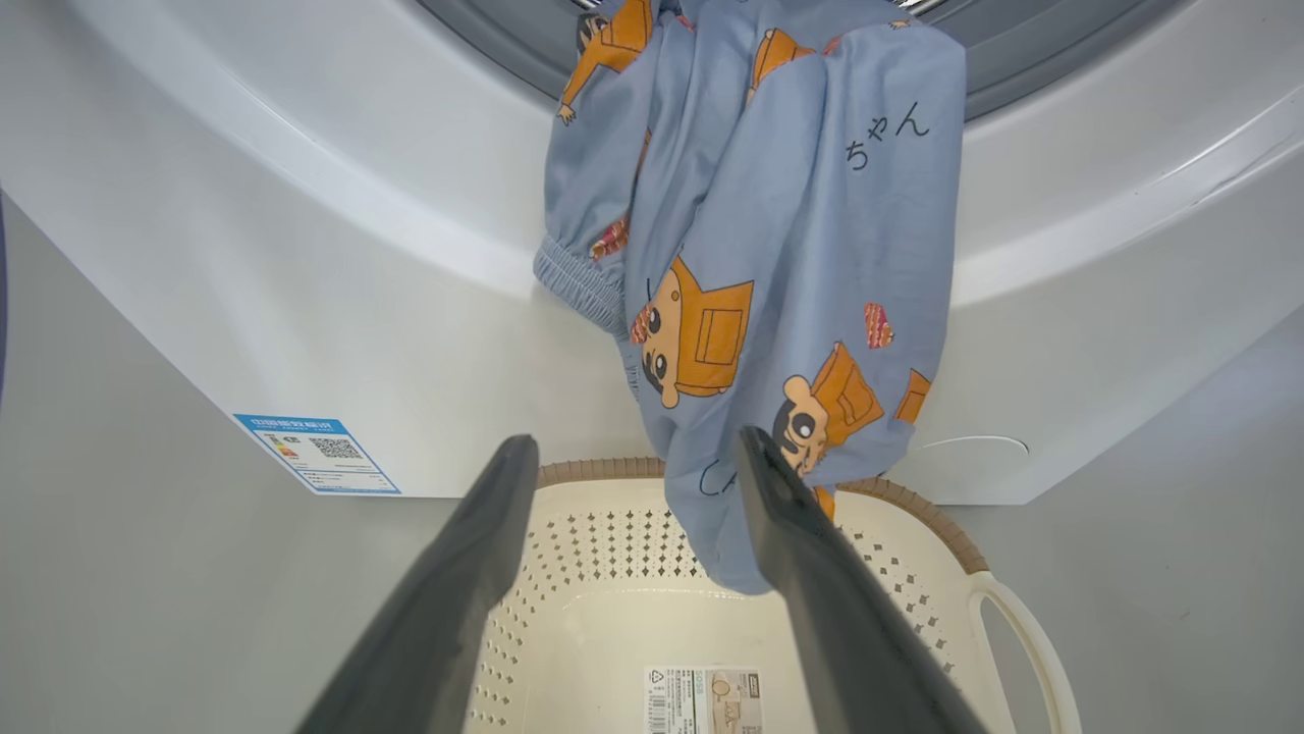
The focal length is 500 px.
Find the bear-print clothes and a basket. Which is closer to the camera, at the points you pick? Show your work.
Bear-print clothes: pixel (773, 234), depth ≈ 15.9 cm
Basket: pixel (611, 551), depth ≈ 34.7 cm
Compare the depths: 15.9 < 34.7
Answer: bear-print clothes
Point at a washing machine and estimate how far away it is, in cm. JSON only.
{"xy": [305, 305], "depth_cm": 21.8}
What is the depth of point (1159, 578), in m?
0.39
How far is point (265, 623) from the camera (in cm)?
36.4
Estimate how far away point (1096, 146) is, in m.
0.18
